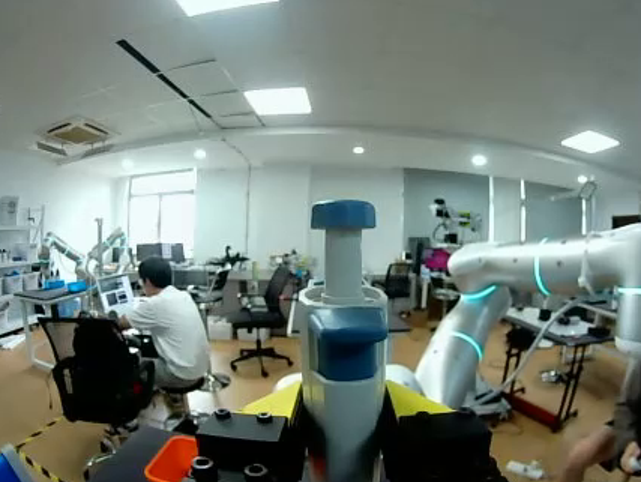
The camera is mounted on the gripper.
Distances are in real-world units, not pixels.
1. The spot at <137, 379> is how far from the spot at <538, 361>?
Approximately 379 cm
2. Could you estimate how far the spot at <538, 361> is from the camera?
Approximately 283 cm
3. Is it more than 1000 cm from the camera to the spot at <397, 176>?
No
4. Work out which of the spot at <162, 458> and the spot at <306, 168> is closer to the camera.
The spot at <162, 458>
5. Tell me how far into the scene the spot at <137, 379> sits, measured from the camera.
Approximately 127 cm
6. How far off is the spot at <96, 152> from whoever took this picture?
Approximately 368 cm
